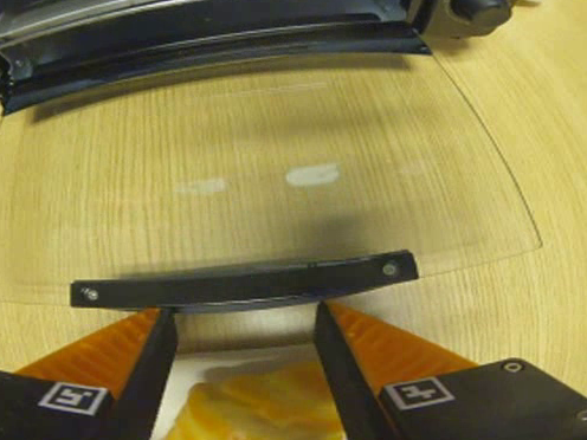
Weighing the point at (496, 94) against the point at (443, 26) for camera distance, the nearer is the point at (443, 26).
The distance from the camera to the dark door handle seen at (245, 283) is 14.6 centimetres.
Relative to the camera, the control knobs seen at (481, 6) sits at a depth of 15.0 centimetres.
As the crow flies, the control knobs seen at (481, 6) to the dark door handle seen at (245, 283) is 18.7 centimetres.
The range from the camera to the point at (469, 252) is 18.9 centimetres.
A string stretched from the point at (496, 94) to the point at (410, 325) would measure 16.8 centimetres.
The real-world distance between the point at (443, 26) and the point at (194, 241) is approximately 19.3 centimetres.
